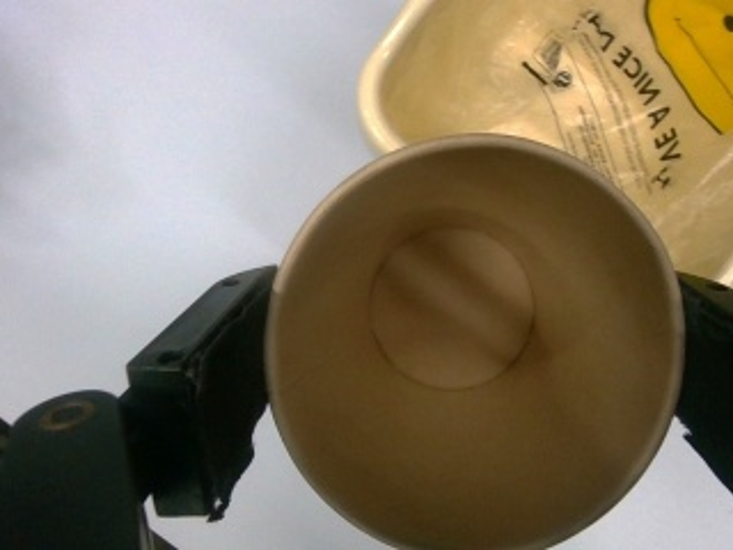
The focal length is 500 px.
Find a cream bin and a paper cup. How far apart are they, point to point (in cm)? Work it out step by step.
Cream bin: pixel (619, 138), depth ≈ 30.9 cm
Paper cup: pixel (468, 344), depth ≈ 16.1 cm
Gap across the image ≈ 15.4 cm
Depth gap = 30.9 − 16.1 = 14.8 cm
Total distance = √(gap across the image² + depth gap²) = √(15.4² + 14.8²) = 21.4 cm
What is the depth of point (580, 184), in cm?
8.2
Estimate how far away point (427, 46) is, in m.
0.21
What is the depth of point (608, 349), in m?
0.10
